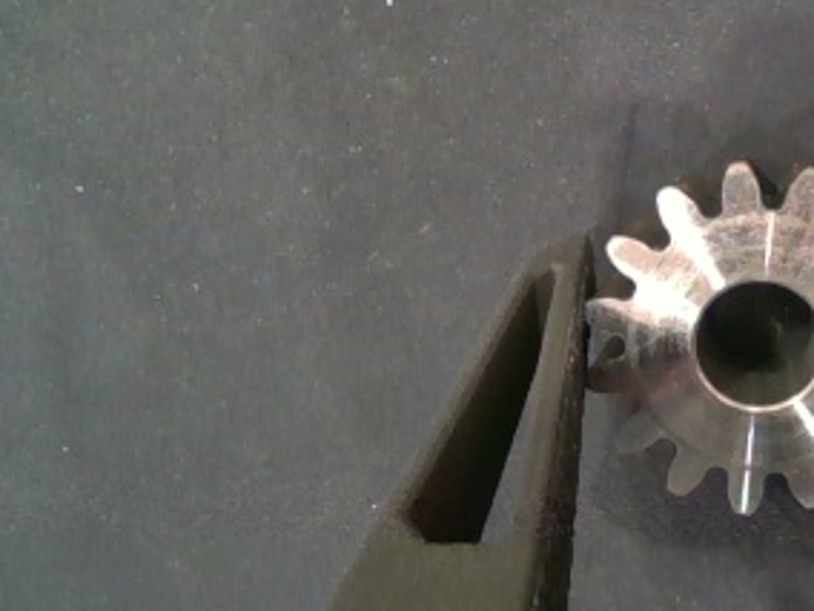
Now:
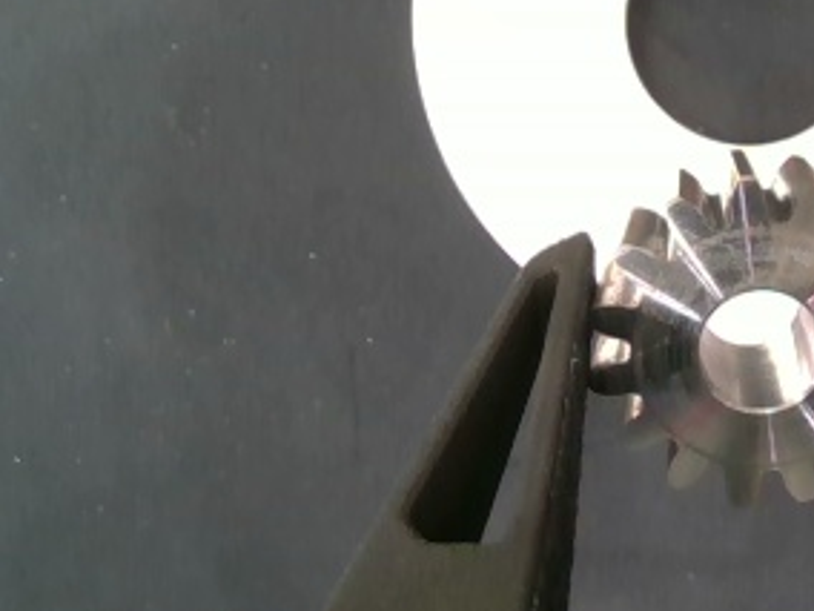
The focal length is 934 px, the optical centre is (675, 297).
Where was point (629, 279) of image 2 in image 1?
moved
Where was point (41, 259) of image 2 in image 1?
out of view
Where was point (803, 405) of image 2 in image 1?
moved
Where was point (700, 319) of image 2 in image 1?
moved
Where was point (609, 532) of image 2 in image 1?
out of view
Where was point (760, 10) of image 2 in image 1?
out of view
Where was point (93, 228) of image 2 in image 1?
out of view
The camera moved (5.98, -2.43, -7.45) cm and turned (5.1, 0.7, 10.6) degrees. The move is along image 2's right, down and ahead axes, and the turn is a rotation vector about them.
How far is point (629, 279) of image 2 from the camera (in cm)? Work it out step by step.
In image 1: it moved, so can't triangulate
Depth by eye ~ 11.0 cm
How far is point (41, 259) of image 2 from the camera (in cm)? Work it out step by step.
In image 1: out of view, so can't triangulate
Depth by eye ~ 20.3 cm
